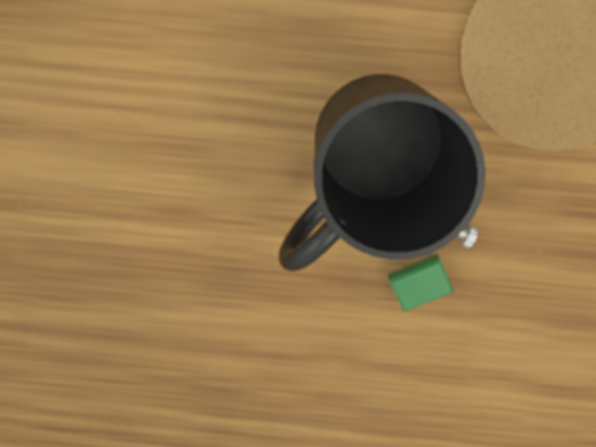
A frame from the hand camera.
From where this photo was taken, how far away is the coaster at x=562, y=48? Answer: Approx. 34.6 cm.
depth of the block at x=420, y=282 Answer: Approx. 37.5 cm.
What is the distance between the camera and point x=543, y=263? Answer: Approx. 38.3 cm.
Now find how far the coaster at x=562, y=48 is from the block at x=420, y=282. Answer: Approx. 14.0 cm.
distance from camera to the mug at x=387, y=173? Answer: Approx. 36.7 cm.
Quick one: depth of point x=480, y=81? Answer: Approx. 35.2 cm.
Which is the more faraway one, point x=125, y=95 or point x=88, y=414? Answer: Point x=88, y=414.
